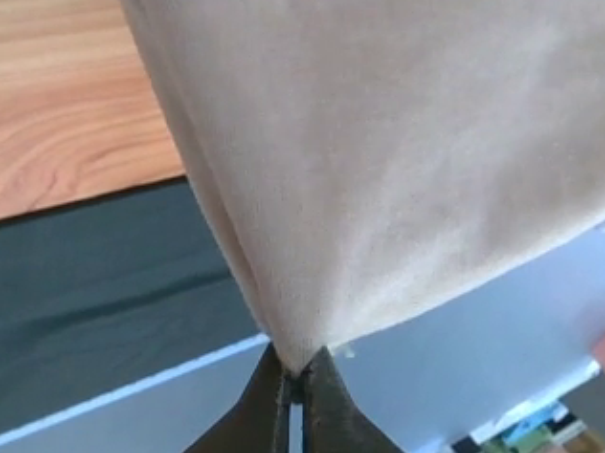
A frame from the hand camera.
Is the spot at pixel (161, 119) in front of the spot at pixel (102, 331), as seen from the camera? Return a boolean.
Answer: True
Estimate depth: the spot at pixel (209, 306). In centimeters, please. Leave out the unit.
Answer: 33.3
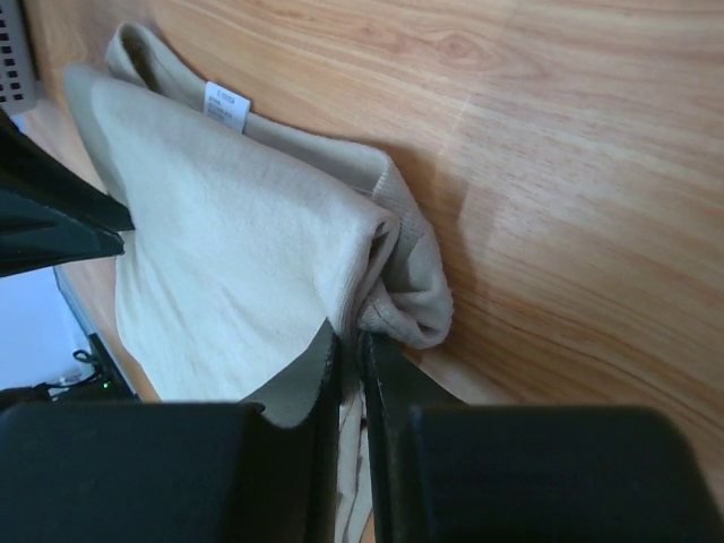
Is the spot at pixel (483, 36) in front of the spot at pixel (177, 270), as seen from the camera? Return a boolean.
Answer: True
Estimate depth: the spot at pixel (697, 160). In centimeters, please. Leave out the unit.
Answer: 7.4
